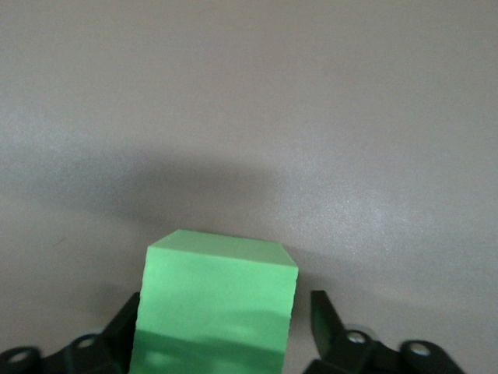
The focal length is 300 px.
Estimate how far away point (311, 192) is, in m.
0.179
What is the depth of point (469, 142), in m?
0.180
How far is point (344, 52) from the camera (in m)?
0.181
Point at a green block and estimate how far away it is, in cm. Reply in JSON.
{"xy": [216, 295], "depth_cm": 11.6}
